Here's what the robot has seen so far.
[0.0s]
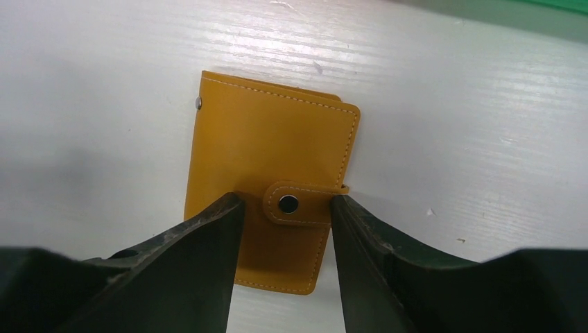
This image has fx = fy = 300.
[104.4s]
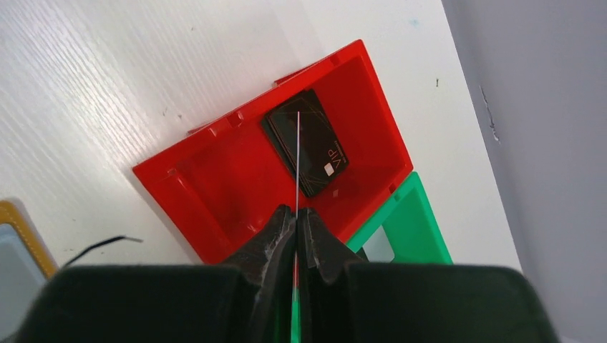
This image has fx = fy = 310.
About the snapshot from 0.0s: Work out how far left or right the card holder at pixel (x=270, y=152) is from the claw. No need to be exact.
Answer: left: 8mm
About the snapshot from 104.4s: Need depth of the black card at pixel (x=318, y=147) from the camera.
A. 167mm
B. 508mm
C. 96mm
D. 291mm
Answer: D
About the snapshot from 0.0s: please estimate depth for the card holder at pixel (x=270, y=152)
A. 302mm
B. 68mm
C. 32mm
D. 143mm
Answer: D
